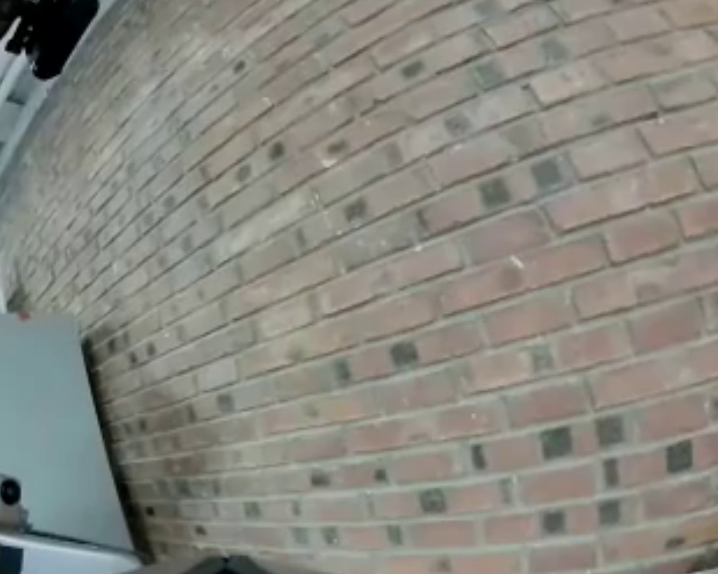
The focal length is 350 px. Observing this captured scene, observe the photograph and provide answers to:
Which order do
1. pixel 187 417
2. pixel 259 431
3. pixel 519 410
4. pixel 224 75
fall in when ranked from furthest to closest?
pixel 224 75 > pixel 187 417 > pixel 259 431 > pixel 519 410

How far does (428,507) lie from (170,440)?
584 mm

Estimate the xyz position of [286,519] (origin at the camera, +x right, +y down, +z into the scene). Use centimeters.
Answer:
(-11.5, 43.8, 56.4)

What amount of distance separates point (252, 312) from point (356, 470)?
342 millimetres

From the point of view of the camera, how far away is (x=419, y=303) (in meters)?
0.550

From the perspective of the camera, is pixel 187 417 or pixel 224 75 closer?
pixel 187 417

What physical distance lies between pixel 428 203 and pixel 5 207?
1785 millimetres

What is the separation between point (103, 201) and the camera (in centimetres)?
82.7

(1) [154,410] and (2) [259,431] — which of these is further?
(1) [154,410]

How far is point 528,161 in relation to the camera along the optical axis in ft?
1.720

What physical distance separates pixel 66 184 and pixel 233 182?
740mm

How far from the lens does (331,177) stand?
2.014 ft

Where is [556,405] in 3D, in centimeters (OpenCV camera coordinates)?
(28.2, 14.6, 47.4)

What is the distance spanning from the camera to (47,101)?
1.039 metres

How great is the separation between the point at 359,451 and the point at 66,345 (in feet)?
2.507

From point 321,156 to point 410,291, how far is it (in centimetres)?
27.5

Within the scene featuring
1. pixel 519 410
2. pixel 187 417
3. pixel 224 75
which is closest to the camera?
pixel 519 410

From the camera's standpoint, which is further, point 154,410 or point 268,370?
point 154,410

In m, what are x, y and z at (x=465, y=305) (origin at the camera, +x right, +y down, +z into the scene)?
(0.153, 0.023, 0.529)

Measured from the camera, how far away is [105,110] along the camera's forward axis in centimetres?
86.3

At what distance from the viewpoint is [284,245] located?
2.065ft

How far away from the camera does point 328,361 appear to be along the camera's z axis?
1.908 feet

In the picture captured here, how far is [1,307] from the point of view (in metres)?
0.911
